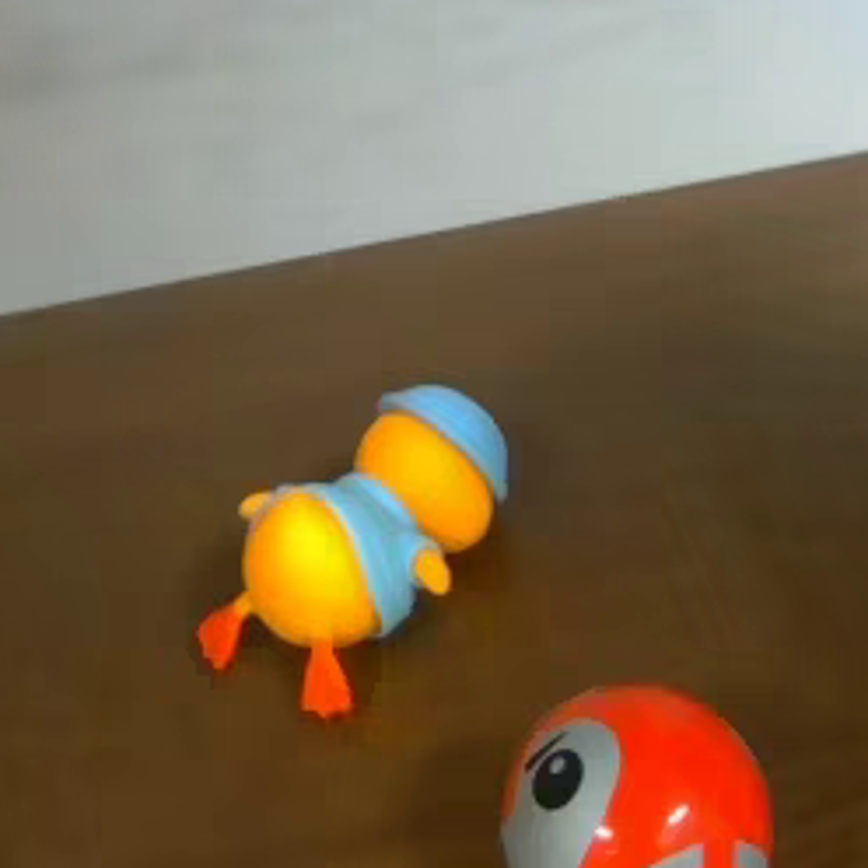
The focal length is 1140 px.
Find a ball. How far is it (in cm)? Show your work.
Location: (635, 806)
Edges: (505, 826), (771, 826)
Size in the image = 771 - 505 = 266 px
Real size: about 5.5 cm
Depth = focal length * real size / size in the image = 1140 * 5.5 / 266 = 23.6 cm
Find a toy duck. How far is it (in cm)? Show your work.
Location: (432, 449)
Edges: (379, 401), (494, 509)
Size in the image = sqrt((494 - 379)^2 + (509 - 401)^2) = 158 px
Real size: about 5.4 cm
Depth = focal length * real size / size in the image = 1140 * 5.4 / 158 = 39.0 cm
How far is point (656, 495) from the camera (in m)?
0.398
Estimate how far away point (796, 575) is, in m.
0.350
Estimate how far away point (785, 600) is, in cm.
34.2
